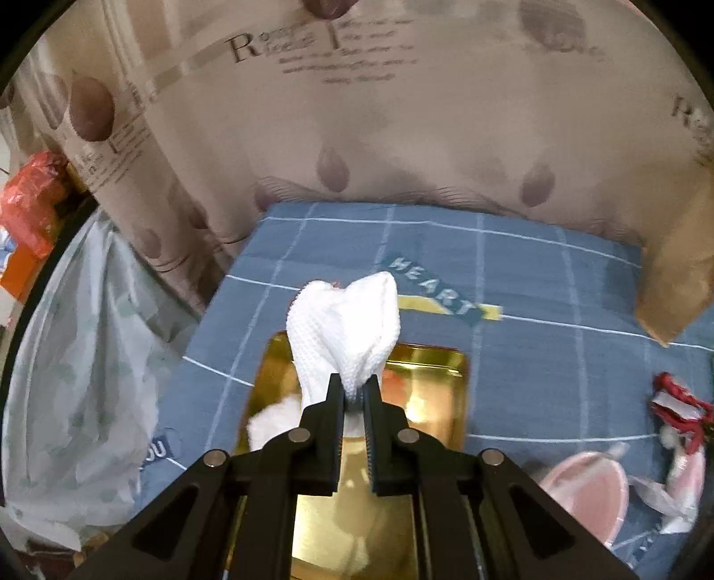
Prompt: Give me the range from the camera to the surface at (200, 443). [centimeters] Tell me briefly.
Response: The z-distance from the camera to the surface at (200, 443) is 24.4 cm.

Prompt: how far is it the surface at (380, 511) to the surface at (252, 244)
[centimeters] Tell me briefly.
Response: Going straight from the surface at (380, 511) to the surface at (252, 244) covers 37.8 cm.

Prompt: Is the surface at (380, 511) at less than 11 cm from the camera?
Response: no

